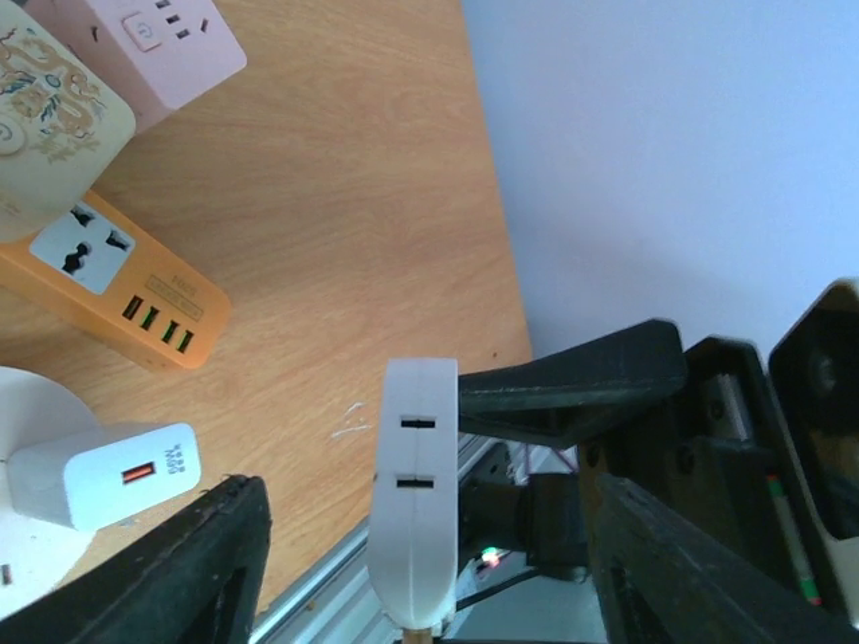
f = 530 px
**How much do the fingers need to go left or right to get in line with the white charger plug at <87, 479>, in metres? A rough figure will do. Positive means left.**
0.12

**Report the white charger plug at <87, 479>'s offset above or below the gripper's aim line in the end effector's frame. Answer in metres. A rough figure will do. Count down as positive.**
0.06

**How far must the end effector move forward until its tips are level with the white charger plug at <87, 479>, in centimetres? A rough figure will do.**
7

